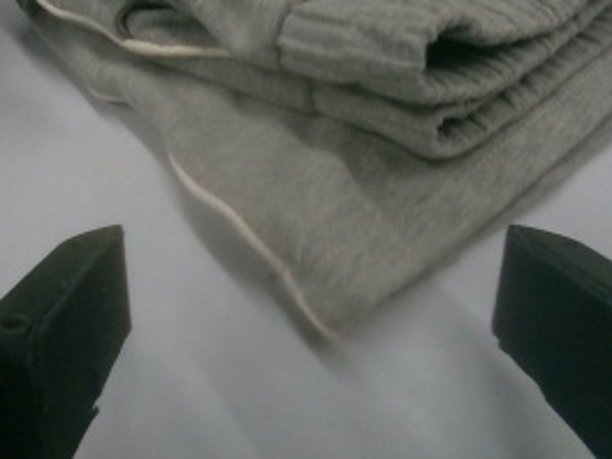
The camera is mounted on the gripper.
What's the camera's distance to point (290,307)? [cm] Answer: 12.6cm or so.
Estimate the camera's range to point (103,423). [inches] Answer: 4.4in, roughly.
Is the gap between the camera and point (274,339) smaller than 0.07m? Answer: no
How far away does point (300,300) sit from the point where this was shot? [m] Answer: Close to 0.125m.
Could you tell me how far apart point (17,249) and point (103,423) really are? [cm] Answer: About 6.0cm.
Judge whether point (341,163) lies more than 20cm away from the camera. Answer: no
